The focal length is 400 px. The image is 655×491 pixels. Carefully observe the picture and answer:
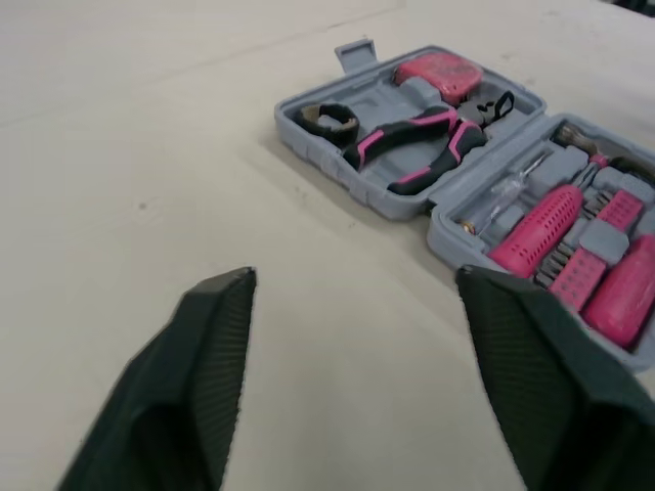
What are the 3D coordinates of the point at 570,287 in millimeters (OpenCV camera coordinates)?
(122, 22, 195)

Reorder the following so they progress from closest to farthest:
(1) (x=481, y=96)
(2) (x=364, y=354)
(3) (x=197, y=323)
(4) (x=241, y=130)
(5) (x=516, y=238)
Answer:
(3) (x=197, y=323) < (2) (x=364, y=354) < (5) (x=516, y=238) < (4) (x=241, y=130) < (1) (x=481, y=96)

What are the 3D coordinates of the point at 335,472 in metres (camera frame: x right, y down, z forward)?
(0.004, 0.082, 0.143)

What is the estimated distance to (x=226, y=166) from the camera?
0.828 feet

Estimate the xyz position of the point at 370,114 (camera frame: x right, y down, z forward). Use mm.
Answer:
(33, -93, 286)

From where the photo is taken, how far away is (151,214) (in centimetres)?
22.1

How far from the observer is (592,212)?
24.1cm

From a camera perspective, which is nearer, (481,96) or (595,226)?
(595,226)

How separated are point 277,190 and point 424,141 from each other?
0.109m

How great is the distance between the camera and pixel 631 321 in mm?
182

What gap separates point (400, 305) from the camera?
0.196 meters

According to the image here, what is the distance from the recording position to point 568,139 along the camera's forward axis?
30.0cm

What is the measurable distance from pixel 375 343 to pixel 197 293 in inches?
4.66

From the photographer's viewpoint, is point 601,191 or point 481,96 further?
point 481,96

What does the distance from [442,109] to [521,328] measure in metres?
0.246

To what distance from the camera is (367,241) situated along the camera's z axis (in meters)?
0.221

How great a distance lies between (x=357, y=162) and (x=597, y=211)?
5.91 inches

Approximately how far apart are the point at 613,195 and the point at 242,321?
0.873 ft

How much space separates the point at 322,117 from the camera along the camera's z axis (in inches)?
10.83

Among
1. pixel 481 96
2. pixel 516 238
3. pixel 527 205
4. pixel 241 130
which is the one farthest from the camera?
pixel 481 96

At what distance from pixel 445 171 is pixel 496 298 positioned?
0.590 ft

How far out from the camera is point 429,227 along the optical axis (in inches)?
8.42

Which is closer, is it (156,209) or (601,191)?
(156,209)
